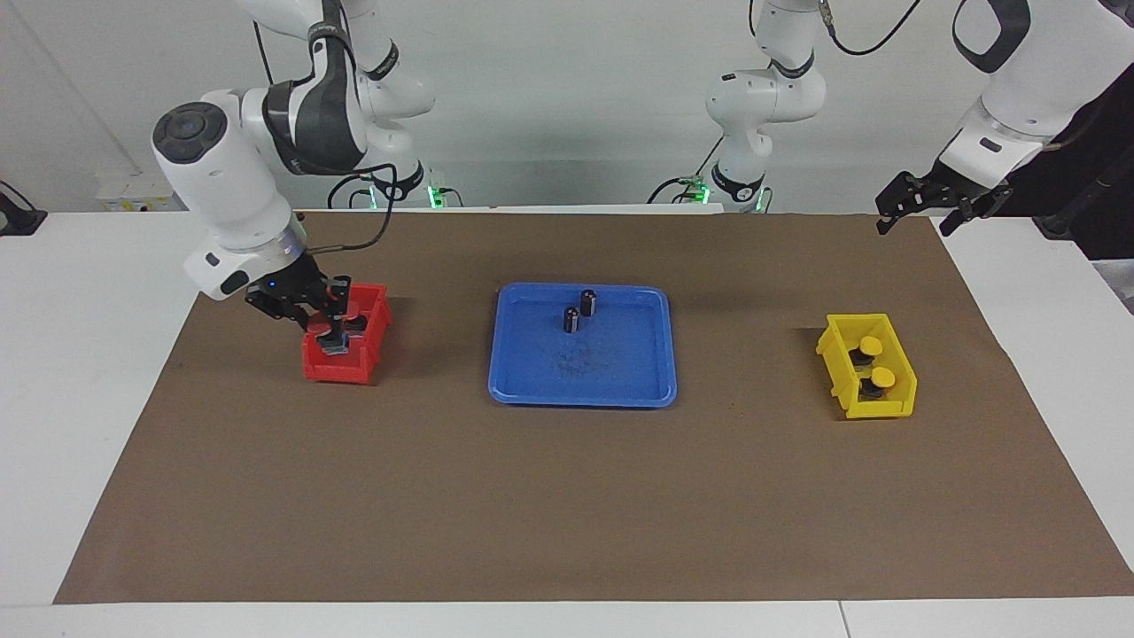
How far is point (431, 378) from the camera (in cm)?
99.4
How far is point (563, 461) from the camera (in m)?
0.908
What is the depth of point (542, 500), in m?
0.869
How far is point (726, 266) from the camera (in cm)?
116.2
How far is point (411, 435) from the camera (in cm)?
93.0
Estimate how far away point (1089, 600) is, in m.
0.804
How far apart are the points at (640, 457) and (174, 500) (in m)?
0.749
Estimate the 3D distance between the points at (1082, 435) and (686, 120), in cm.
129.1
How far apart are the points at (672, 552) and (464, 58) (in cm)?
142.4
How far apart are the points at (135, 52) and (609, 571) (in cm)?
184.6
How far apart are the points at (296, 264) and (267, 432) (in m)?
0.413
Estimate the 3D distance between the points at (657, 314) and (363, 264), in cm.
61.9
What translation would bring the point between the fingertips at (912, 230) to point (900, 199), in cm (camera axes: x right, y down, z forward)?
-6.2, -2.8, -7.5
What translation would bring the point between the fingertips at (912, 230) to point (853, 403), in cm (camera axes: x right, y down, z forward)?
-0.2, 27.2, 15.5
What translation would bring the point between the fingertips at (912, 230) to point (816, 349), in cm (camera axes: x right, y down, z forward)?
-2.0, 18.5, 25.5
